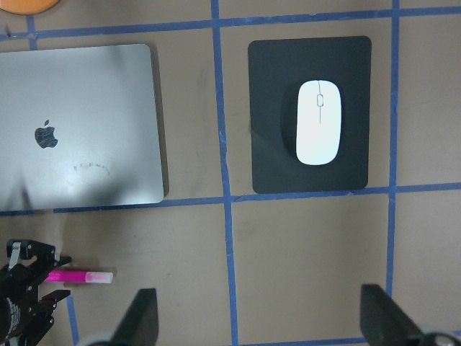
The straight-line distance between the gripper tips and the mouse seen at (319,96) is 33.5 centimeters.
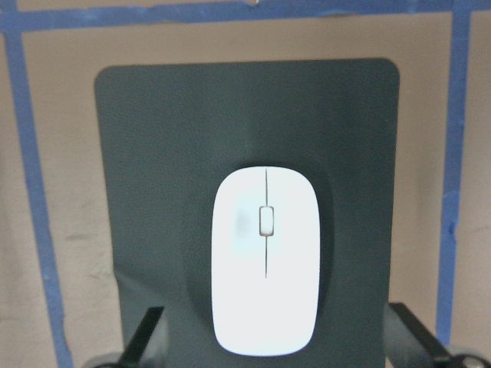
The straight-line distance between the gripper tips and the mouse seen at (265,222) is 4.5 centimeters.
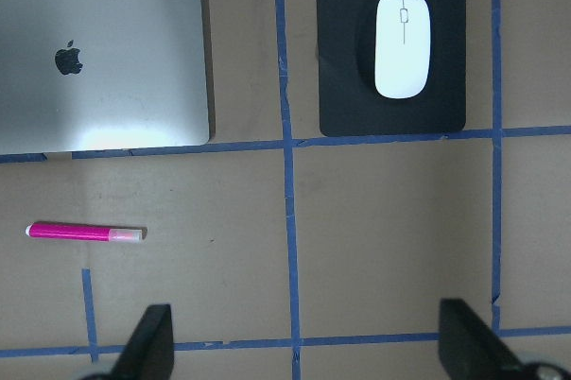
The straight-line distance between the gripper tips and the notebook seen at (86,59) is 43.1 centimeters.
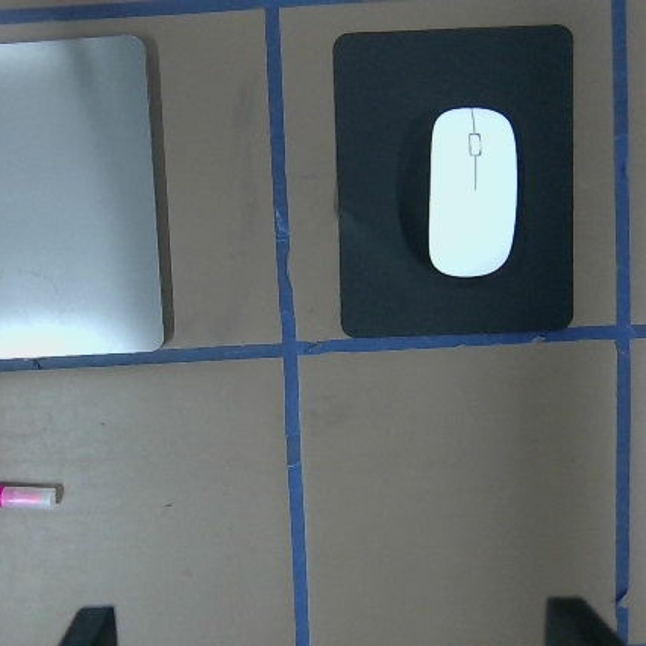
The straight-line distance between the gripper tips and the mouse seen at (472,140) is 39.0 centimeters.
